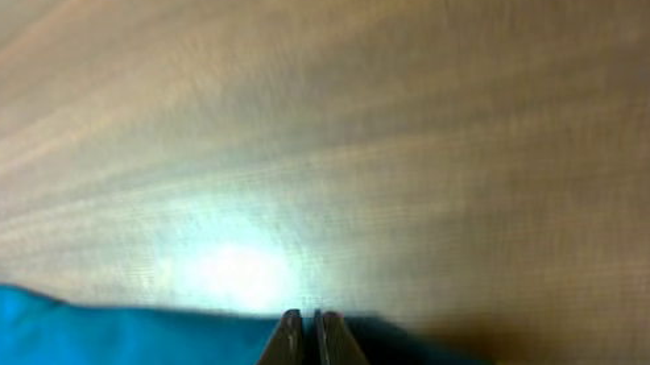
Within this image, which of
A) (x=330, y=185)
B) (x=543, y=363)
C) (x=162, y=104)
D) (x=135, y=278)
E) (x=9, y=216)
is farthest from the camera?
(x=9, y=216)

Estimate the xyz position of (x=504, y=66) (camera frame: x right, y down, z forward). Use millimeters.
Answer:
(71, -46, 168)

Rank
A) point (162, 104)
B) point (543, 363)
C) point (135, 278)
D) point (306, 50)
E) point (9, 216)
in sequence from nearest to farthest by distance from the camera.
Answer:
point (543, 363) → point (306, 50) → point (135, 278) → point (162, 104) → point (9, 216)

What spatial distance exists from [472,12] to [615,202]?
9.5 cm

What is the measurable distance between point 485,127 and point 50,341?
0.303 meters

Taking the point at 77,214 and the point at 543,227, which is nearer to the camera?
the point at 543,227

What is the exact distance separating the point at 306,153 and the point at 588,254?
0.414ft

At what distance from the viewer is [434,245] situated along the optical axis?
0.168 metres

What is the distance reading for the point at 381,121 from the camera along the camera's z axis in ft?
0.635

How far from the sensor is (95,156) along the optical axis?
0.326m

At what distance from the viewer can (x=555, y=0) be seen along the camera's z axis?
163 millimetres

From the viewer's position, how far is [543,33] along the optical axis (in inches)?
6.40

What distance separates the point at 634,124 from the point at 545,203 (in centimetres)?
3.8

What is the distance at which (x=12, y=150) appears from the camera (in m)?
0.420

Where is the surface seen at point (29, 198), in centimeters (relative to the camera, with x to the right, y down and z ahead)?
(-26.2, 1.4, 37.3)

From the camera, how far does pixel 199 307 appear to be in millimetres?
231

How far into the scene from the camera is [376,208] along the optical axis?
0.186 meters

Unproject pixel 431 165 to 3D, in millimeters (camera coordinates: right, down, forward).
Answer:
(44, -7, 176)

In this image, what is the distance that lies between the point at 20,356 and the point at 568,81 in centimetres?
37.3

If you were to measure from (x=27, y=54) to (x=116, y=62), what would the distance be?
19.9 cm

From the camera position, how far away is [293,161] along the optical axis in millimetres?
217

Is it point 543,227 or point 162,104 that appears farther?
point 162,104

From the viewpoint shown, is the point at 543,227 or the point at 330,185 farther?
the point at 330,185
